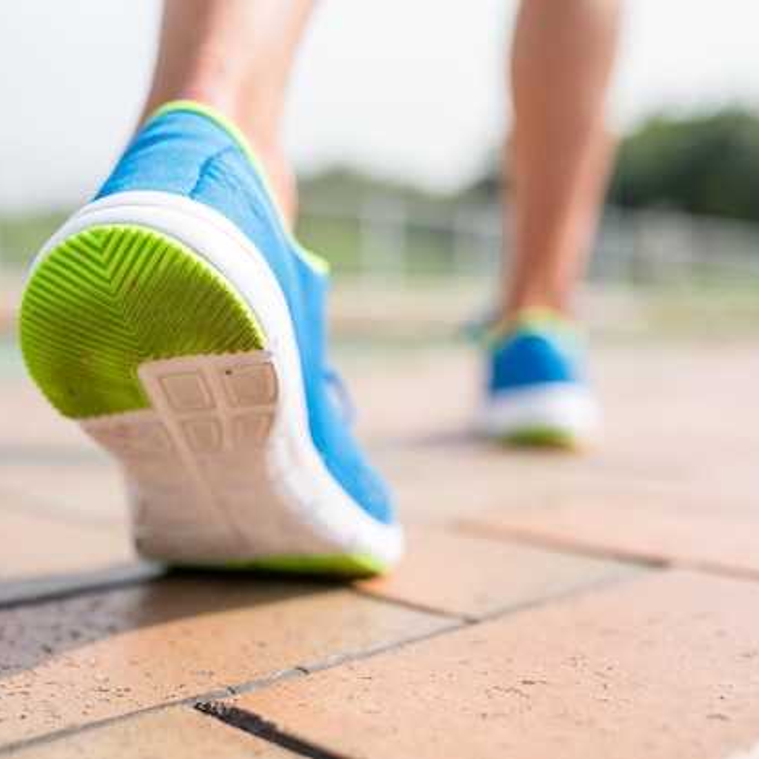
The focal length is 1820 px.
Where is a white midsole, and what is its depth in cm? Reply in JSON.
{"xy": [283, 352], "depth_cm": 61.3}
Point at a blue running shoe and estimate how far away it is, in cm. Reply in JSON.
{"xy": [204, 361], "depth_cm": 60.1}
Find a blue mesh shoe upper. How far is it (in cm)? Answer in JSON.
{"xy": [299, 275], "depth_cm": 65.8}
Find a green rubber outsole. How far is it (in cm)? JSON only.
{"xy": [122, 317], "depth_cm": 58.7}
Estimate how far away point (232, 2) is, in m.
0.667
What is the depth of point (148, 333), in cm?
59.3
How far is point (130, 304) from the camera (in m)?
0.582
